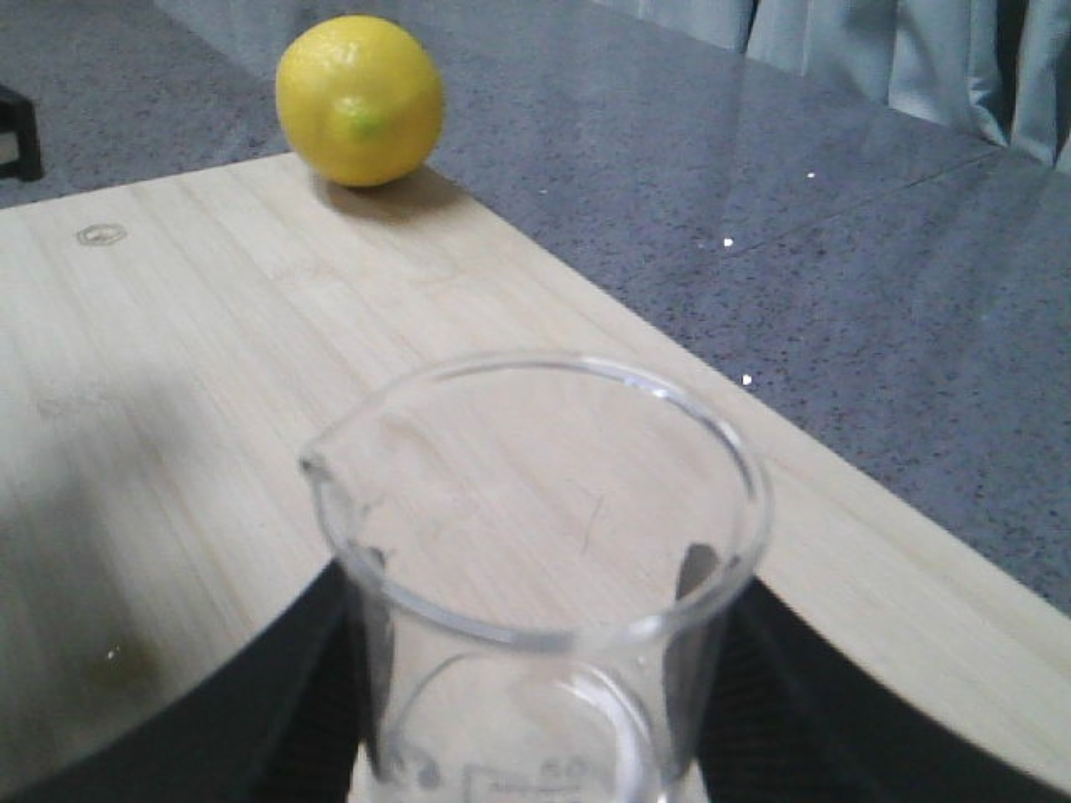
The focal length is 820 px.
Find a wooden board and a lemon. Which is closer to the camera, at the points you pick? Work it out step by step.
Wooden board: at (184, 342), depth ≈ 25.5 cm
Lemon: at (358, 87), depth ≈ 29.3 cm
Depths: 25.5 < 29.3
Closer to the camera: wooden board
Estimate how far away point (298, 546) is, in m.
0.197
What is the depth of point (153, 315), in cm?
26.4
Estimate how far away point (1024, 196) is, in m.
0.423
